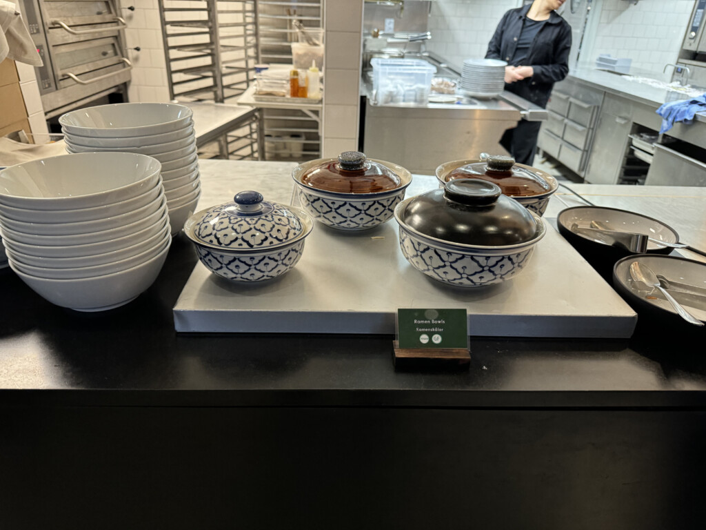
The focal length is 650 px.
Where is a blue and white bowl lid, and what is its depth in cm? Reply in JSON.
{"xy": [247, 225], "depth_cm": 86.8}
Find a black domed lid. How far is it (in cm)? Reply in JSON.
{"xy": [470, 215], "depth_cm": 86.8}
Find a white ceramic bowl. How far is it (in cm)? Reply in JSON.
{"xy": [93, 257], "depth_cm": 82.3}
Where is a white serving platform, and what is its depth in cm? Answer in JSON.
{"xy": [389, 286], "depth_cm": 92.9}
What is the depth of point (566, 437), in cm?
86.8
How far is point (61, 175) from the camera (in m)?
0.948
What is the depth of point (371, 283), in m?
0.933
